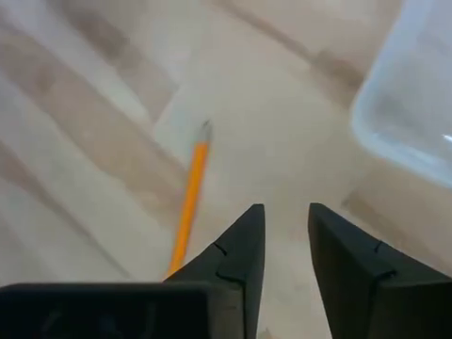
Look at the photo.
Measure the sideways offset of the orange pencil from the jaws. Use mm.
50 mm left
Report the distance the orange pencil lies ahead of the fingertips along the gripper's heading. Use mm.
92 mm
